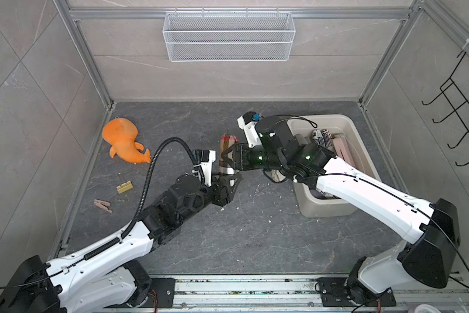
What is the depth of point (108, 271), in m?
0.493
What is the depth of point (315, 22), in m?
0.993
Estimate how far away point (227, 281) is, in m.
0.784
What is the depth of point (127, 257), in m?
0.519
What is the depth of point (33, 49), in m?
0.787
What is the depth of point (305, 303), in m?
0.743
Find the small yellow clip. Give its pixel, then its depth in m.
(128, 185), 0.953 m
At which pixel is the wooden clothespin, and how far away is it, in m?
(104, 205), 0.912 m
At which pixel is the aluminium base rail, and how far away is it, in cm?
(205, 302), 74.6 cm
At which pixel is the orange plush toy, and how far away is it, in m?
(121, 133), 1.016 m
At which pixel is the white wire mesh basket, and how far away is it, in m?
(181, 30), 0.938 m
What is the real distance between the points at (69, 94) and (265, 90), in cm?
79.4
